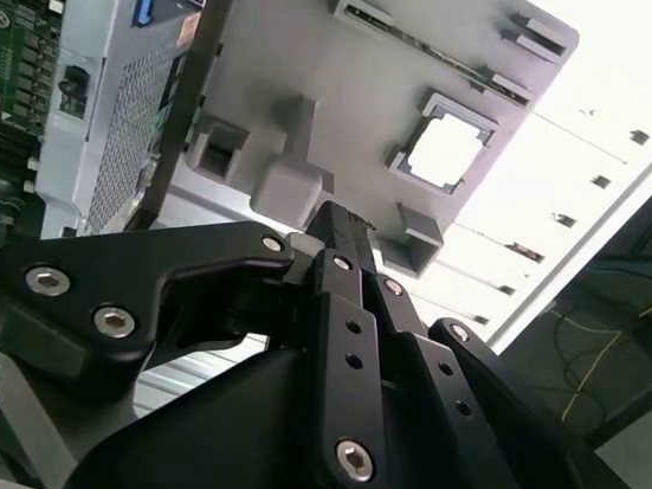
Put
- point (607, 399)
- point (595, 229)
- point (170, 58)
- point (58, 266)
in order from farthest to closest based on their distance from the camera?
point (607, 399) → point (595, 229) → point (170, 58) → point (58, 266)

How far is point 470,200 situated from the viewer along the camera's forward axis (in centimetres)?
38.7

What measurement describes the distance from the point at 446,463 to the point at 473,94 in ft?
1.018

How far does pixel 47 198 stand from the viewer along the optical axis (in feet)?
0.673

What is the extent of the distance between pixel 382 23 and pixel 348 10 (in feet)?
0.086

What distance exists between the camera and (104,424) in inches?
2.60

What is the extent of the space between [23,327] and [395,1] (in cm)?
30.8

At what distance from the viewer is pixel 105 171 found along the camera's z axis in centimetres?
23.4

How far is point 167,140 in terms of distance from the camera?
34.1cm

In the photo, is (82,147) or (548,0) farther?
(548,0)

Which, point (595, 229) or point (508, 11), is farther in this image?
point (595, 229)

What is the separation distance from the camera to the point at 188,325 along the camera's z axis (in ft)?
0.330

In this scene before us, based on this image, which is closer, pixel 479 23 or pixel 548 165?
pixel 479 23

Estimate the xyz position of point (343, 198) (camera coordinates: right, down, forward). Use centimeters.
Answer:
(1.4, -3.7, 37.8)

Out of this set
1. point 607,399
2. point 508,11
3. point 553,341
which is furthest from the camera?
point 607,399

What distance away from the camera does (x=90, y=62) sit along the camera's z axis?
0.172 meters

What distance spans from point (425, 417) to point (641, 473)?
2.014 m

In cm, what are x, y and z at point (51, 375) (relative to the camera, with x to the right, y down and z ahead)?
(-4.0, 1.9, 6.6)

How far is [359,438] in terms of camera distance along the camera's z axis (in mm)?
67

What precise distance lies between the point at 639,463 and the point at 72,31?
2.056 meters

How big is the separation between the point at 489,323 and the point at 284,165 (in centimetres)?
31.2

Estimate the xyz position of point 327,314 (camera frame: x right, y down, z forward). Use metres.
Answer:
(0.000, 0.014, 0.092)

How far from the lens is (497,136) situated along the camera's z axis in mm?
352
